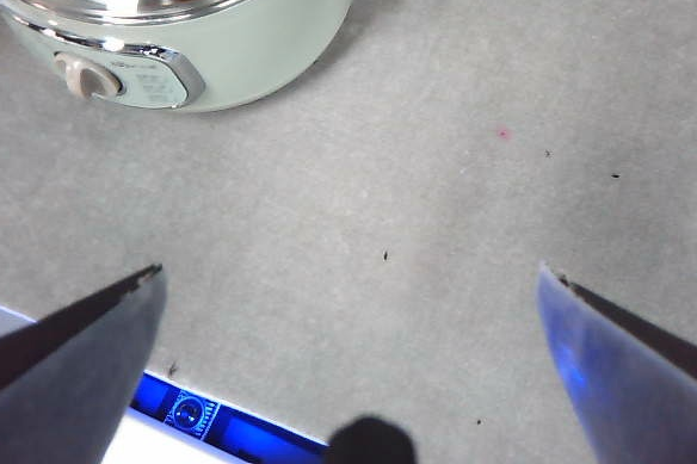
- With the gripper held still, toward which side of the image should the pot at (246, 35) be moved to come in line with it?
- Right.
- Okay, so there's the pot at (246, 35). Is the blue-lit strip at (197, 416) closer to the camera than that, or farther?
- Closer.
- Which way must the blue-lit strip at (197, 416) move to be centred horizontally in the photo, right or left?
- Right.
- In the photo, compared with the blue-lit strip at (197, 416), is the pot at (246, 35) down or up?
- Up.
